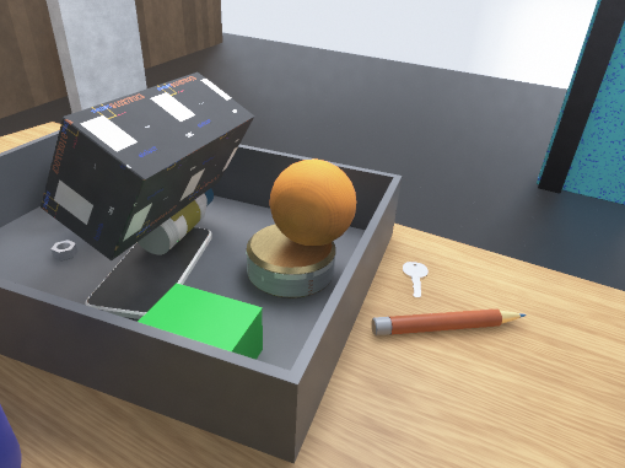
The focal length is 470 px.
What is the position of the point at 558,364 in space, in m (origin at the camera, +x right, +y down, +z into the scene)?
(0.201, 0.107, 0.381)

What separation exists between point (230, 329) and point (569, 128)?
7.374 feet

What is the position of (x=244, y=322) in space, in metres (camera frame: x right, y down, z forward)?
(-0.049, 0.064, 0.338)

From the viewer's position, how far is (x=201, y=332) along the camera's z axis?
0.328 m

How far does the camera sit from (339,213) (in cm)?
40.2

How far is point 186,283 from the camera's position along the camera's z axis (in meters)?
0.443

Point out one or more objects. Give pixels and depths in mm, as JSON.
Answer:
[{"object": "marker", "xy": [441, 321], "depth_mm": 399}, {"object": "nut", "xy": [64, 249], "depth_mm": 461}, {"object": "can", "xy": [287, 264], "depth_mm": 416}, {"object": "phone", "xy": [147, 276], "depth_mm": 435}]

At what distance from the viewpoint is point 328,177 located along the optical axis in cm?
40.0

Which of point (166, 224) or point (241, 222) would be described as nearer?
point (166, 224)

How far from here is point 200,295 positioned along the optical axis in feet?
1.186

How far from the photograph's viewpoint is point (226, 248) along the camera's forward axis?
49.5cm

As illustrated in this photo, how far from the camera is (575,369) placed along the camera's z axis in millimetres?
378

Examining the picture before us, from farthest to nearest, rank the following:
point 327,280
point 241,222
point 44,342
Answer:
point 241,222 → point 327,280 → point 44,342

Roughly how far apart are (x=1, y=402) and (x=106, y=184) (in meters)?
0.166

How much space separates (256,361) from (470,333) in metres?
0.219

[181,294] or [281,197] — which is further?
[281,197]

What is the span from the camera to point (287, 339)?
387 millimetres

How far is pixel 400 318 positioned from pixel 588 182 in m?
2.251
